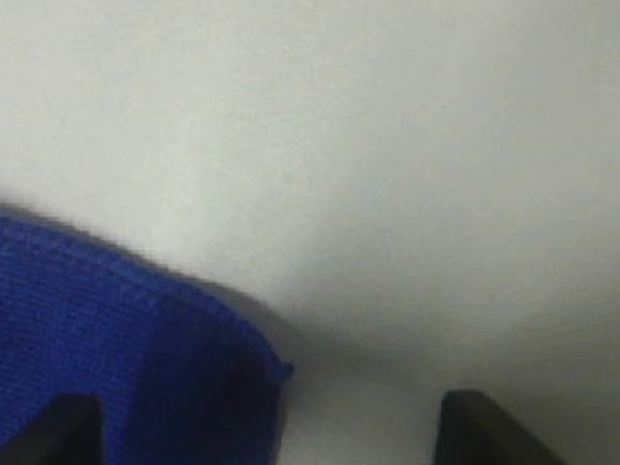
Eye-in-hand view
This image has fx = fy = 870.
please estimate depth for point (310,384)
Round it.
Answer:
~14 cm
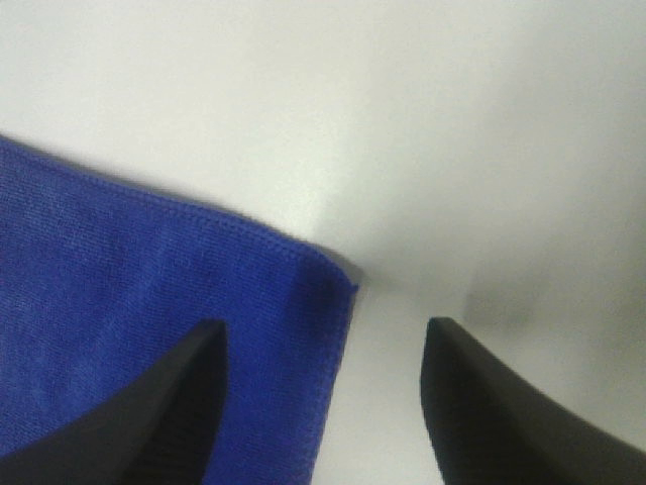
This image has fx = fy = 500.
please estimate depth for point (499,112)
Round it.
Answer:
~14 cm
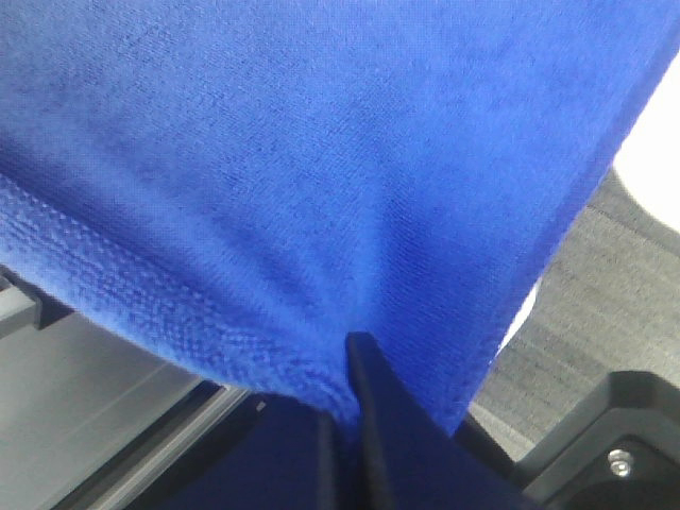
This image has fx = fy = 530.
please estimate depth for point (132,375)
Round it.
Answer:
~37 cm
